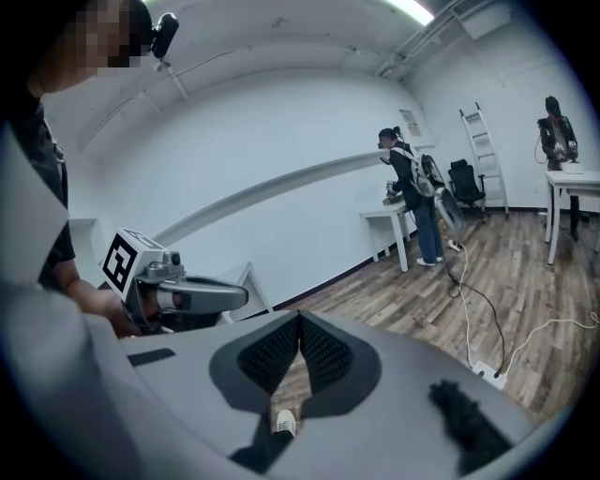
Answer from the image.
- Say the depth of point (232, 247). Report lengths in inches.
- 60.6 inches
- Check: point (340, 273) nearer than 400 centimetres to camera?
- Yes
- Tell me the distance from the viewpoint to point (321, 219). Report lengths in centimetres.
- 173.0 centimetres
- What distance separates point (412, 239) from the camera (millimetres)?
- 2036 millimetres
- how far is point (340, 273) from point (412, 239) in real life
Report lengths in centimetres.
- 140.8 centimetres
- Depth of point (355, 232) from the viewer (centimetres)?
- 186.6 centimetres
